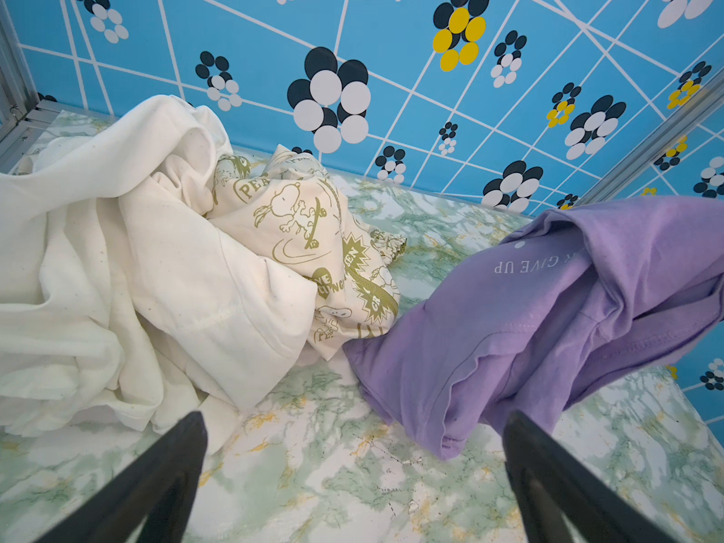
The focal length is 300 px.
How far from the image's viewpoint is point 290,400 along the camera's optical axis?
0.338 metres

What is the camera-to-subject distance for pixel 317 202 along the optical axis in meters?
0.279

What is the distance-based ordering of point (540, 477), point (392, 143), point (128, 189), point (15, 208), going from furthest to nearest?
point (392, 143) > point (128, 189) > point (15, 208) > point (540, 477)

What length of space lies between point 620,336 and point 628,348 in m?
0.033

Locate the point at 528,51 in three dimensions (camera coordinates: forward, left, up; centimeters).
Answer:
(52.9, -29.2, 36.4)

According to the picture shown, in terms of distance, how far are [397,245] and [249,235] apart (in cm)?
27.5

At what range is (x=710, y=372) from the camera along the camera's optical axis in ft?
2.071

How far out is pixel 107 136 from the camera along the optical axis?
185 mm

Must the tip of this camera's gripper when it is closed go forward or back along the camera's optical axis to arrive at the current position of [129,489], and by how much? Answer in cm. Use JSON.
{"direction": "back", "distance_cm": 3.1}

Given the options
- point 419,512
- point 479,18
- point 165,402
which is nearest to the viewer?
point 165,402

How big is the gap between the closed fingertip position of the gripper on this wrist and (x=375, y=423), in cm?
28.9

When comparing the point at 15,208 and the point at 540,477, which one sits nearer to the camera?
the point at 540,477

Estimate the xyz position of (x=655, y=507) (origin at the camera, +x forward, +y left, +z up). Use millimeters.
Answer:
(445, -396, -300)

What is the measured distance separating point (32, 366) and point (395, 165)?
0.619 m

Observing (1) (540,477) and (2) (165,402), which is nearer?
(1) (540,477)

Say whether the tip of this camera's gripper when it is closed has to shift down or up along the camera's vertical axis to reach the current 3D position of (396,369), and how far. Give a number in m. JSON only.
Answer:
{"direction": "down", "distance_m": 0.052}

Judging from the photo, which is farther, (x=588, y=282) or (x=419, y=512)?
(x=419, y=512)

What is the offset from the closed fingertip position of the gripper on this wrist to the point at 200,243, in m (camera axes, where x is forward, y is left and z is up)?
(0.142, 0.126, 0.068)

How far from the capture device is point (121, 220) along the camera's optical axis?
0.850ft

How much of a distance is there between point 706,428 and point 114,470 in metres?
0.898

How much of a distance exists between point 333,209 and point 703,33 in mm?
779

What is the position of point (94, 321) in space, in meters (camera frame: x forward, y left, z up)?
(0.209, 0.188, -0.032)

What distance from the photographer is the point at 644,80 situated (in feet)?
1.985

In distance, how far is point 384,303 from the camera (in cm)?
34.4

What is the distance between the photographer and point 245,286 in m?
0.243

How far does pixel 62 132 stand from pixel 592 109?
95.4 centimetres

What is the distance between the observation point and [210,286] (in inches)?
9.53
